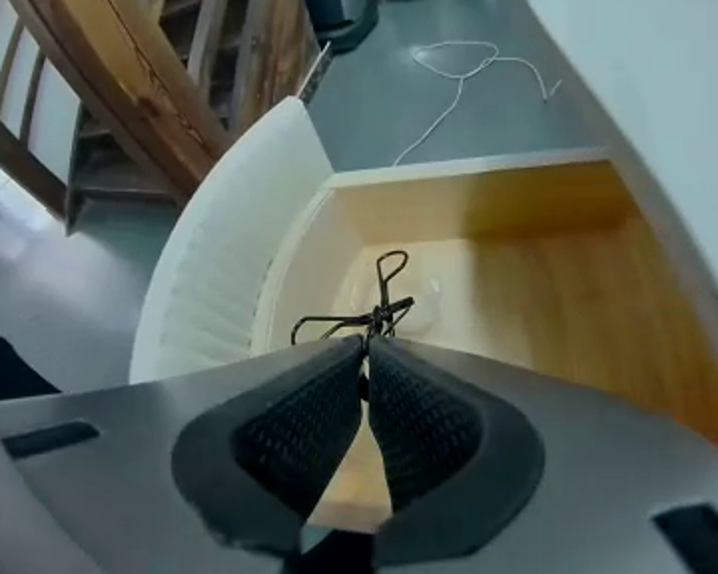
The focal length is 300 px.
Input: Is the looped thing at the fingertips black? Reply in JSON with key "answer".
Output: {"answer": "yes"}
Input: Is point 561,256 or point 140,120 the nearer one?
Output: Point 561,256
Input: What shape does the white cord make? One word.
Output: Loop
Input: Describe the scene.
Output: A gripper with dark, textured fingers is above an open, wood-lined compartment with a pale rim, and a thin black looped object is at its fingertips. A white cord lies on the grey floor beyond. Brown wooden beams and what look like stairs are at the upper left.
